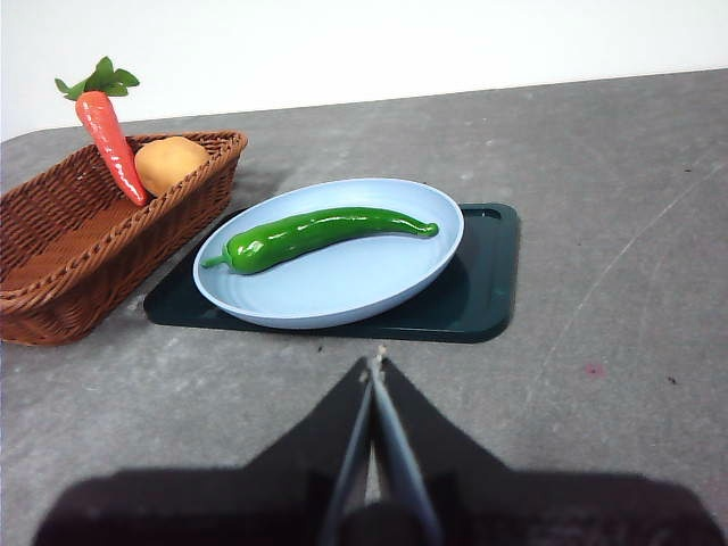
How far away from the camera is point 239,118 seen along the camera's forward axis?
780 mm

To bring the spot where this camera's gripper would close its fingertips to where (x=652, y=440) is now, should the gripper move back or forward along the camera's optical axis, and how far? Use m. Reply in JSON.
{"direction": "forward", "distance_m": 0.102}

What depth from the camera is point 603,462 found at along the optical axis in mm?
231

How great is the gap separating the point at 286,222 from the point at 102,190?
26.2 centimetres

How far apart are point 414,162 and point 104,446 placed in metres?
0.387

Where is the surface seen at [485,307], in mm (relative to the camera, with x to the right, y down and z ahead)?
(71, 23, 323)

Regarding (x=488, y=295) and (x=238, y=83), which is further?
(x=238, y=83)

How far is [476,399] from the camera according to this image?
0.272 m

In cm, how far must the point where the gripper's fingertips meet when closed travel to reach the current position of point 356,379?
2.1

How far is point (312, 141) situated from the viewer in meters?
0.646

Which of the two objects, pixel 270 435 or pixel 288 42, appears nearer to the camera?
pixel 270 435

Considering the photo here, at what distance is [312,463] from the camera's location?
0.080 metres

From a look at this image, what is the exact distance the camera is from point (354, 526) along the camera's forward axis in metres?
0.098

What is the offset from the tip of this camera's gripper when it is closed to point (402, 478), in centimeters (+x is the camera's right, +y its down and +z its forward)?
(0.5, 1.0, -4.5)

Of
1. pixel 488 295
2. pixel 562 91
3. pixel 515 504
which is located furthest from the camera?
pixel 562 91

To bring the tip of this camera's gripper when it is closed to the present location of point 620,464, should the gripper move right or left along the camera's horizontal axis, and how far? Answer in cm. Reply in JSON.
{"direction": "right", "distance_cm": 11.0}

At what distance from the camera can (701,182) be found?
0.411 m

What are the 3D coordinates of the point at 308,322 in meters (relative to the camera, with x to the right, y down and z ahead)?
(-0.039, 0.031, 0.313)

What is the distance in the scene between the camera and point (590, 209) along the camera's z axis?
1.335 ft

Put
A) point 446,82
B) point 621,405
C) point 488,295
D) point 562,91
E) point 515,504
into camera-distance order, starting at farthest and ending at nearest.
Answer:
point 446,82 → point 562,91 → point 488,295 → point 621,405 → point 515,504

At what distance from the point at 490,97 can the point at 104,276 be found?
20.37 inches

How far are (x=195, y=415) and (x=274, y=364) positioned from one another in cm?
5.3

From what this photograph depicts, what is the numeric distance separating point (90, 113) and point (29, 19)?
0.444 metres

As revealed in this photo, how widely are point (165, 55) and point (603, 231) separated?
0.694 metres

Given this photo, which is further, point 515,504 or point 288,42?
point 288,42

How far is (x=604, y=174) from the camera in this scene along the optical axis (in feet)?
1.476

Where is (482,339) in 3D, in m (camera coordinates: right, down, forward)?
(0.066, 0.041, 0.307)
